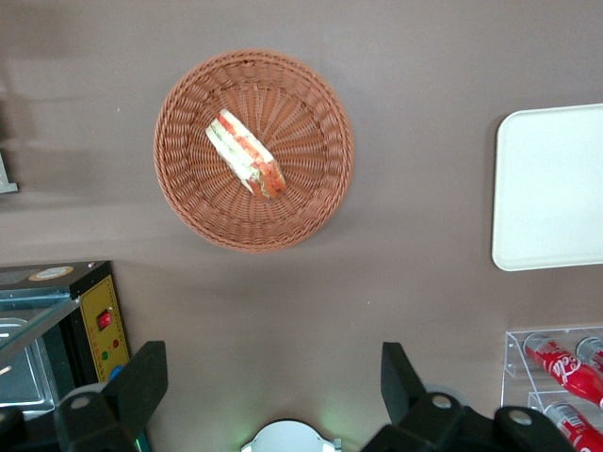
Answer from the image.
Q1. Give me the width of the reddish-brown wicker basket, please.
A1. about 11.3 in

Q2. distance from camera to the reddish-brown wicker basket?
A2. about 21.9 in

